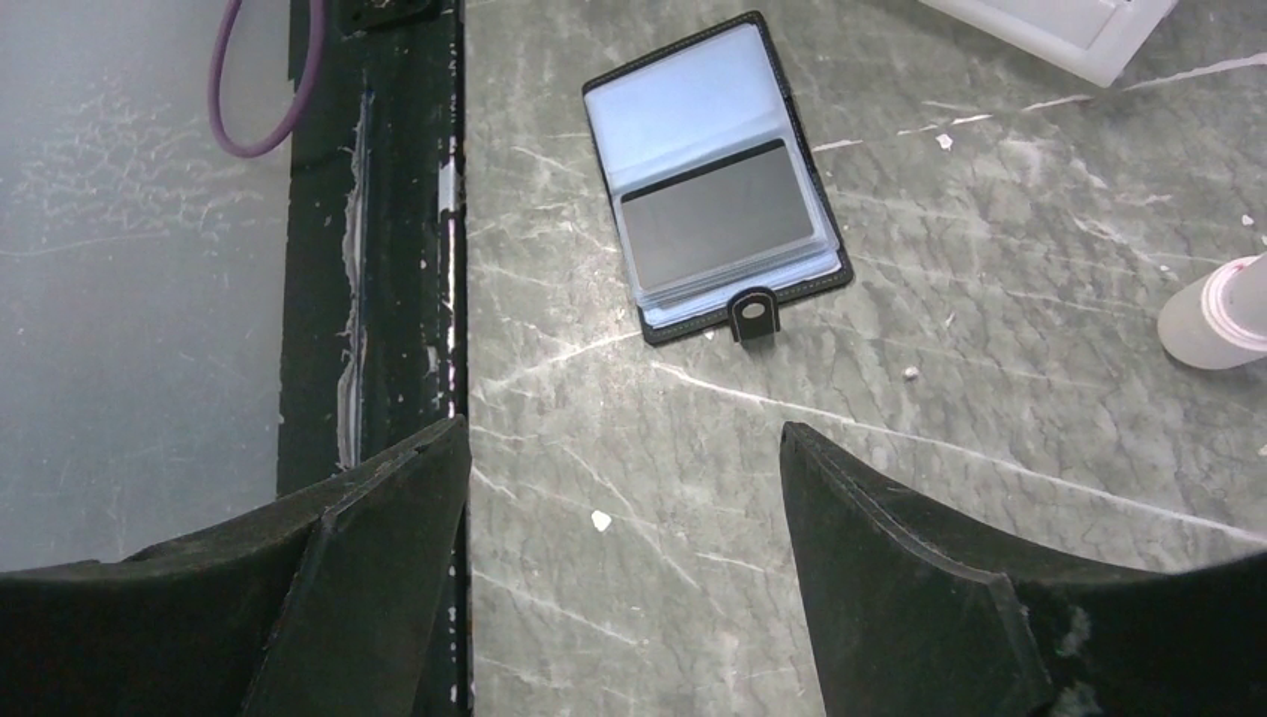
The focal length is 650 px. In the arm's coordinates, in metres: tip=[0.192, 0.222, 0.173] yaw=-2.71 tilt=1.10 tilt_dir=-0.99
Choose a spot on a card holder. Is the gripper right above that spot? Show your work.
Card holder: pixel (728, 232)
Spot straight below the gripper: (734, 466)
Error right in the picture ≈ 0.003 m
Error up in the picture ≈ 0.110 m
Picture right, in the arm's axes = (cos(yaw), sin(yaw)) = (cos(-2.71), sin(-2.71)) = (-0.908, -0.418)
Picture up, in the arm's axes = (-sin(yaw), cos(yaw)) = (0.418, -0.908)
Move = error right · picture right + error up · picture up = 0.003 · (-0.908, -0.418) + 0.110 · (0.418, -0.908) = (0.043, -0.101) m
Target = tip + move = (0.192, 0.222) + (0.043, -0.101) = (0.235, 0.121) m
Length of the move = √(0.043² + (-0.101)²) = 0.110 m
Lined up (within 0.02 m)? 0.110 ≥ 0.02, so no
